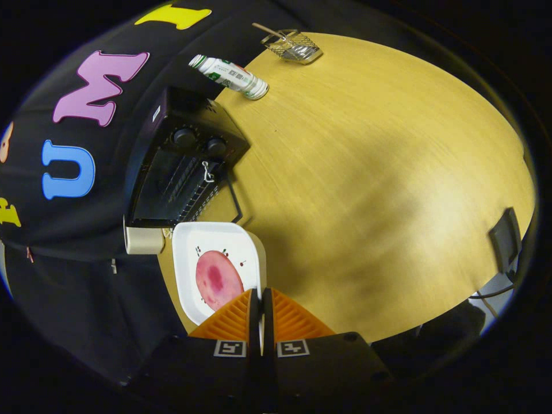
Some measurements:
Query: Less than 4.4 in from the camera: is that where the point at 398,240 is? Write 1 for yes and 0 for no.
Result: 0
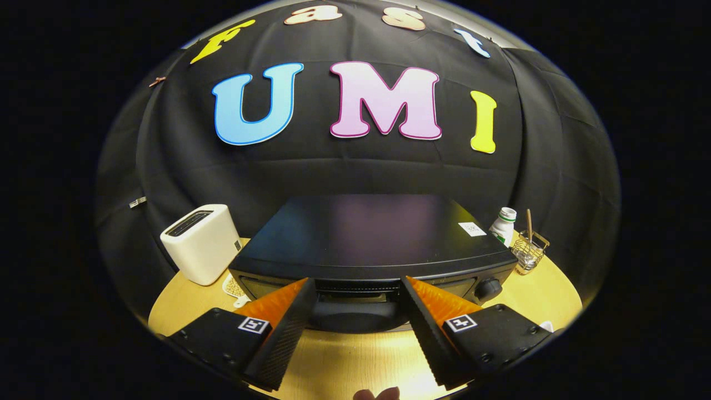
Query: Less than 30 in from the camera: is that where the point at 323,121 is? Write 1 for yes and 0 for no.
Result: 1
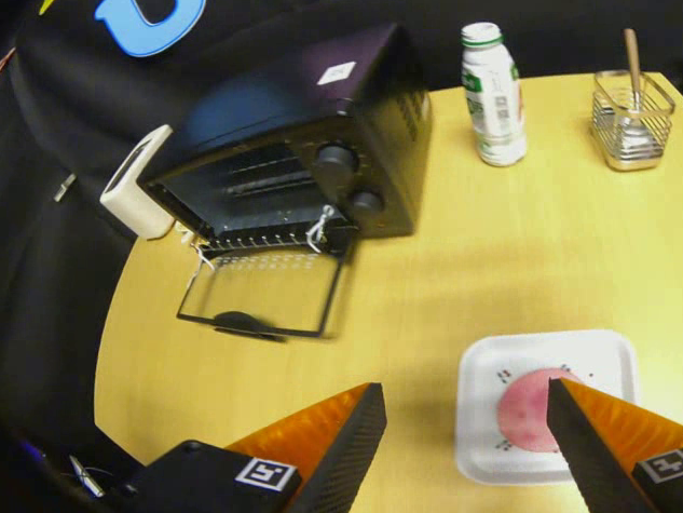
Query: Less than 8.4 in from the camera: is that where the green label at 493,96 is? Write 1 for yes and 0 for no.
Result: 0
